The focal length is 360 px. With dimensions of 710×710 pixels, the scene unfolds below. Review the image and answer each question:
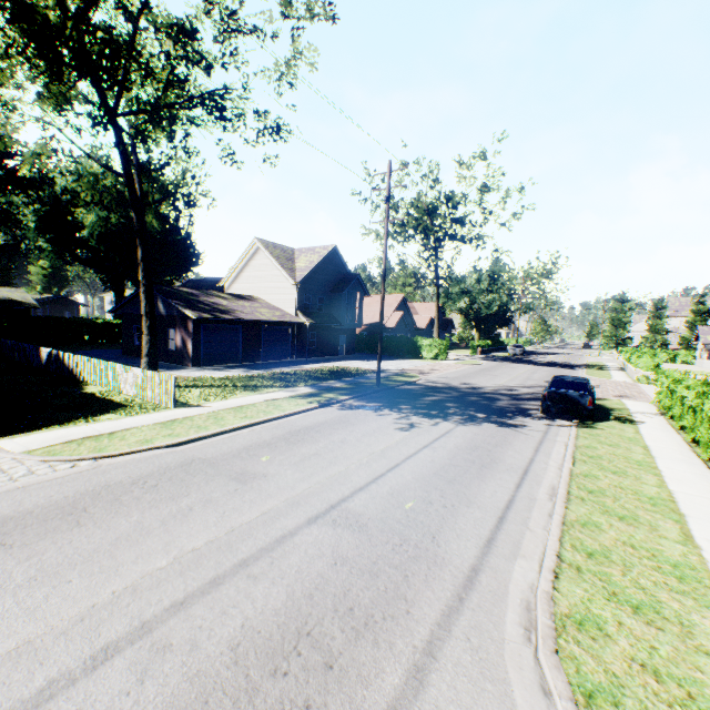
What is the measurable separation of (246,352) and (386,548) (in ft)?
80.5

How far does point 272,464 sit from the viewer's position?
869 centimetres

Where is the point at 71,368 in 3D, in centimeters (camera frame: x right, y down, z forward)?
(-1463, 72, 1833)

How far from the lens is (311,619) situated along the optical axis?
419cm

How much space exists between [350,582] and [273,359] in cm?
2693

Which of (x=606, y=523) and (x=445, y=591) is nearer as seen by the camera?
(x=445, y=591)

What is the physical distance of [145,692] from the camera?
10.8ft

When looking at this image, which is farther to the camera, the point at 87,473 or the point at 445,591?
the point at 87,473

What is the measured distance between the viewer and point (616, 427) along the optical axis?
43.7ft

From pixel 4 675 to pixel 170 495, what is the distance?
3551 mm

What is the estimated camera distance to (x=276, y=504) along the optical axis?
6797mm

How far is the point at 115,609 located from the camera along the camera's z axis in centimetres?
420

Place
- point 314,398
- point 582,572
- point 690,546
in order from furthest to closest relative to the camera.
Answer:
point 314,398
point 690,546
point 582,572

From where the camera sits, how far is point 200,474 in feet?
26.0

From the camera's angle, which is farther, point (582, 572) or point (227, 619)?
point (582, 572)

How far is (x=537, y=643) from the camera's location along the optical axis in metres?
3.99

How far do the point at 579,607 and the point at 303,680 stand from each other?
347 cm

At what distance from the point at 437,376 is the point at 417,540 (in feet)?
66.5

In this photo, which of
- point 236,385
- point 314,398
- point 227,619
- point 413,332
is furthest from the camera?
point 413,332

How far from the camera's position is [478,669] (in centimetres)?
367

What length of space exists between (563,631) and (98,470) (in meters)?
8.91

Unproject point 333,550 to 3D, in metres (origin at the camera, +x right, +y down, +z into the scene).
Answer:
(-0.33, 3.03, 5.50)

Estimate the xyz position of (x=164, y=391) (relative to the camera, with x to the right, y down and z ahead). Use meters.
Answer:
(-7.20, 1.36, 13.44)
